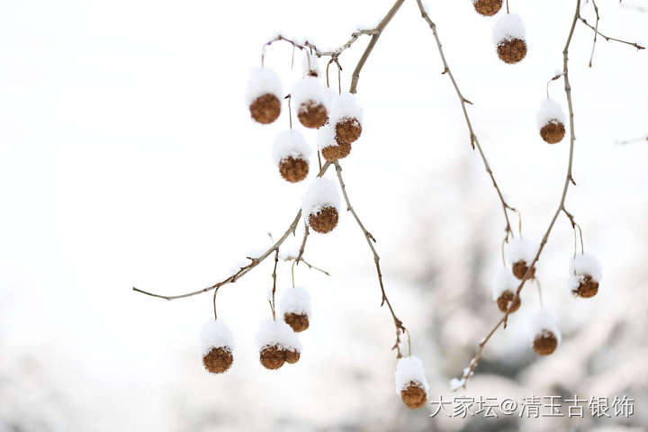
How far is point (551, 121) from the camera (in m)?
2.184
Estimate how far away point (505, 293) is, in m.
2.248
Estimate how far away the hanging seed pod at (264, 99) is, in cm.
200.9
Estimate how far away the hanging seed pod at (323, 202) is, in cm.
206.8
